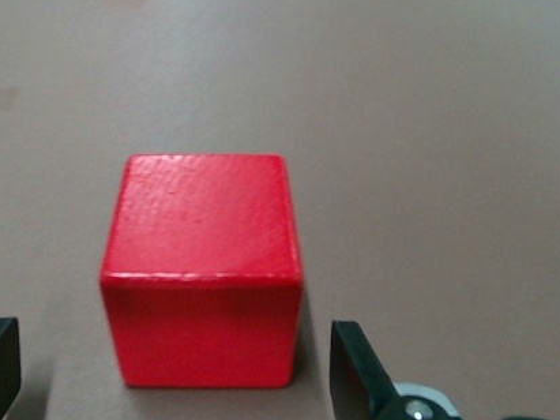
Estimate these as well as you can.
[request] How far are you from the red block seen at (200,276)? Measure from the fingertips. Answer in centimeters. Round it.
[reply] 5 centimeters.
